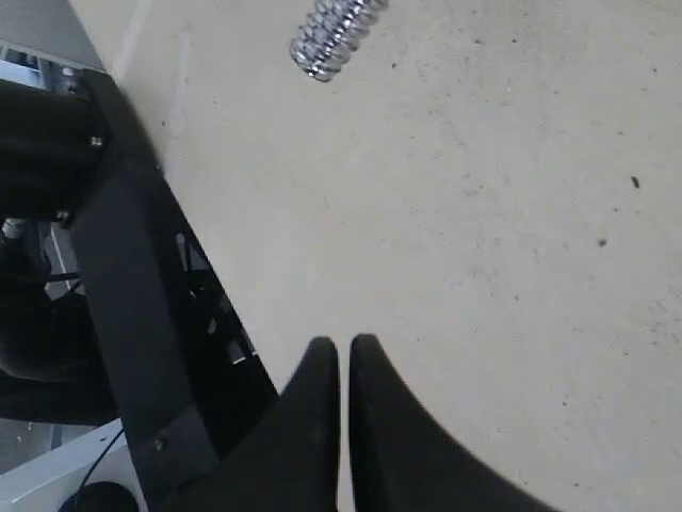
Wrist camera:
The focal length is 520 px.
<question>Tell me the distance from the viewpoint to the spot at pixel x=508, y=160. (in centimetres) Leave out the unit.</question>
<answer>21</answer>
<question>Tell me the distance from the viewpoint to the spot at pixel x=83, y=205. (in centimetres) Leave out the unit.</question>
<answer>40</answer>
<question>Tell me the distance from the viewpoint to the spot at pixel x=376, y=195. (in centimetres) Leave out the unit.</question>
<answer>25</answer>
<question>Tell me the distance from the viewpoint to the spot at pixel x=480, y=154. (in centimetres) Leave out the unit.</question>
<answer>22</answer>
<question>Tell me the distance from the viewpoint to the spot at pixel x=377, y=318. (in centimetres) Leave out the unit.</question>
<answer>24</answer>
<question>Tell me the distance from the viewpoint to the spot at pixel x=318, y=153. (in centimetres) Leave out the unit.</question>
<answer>28</answer>
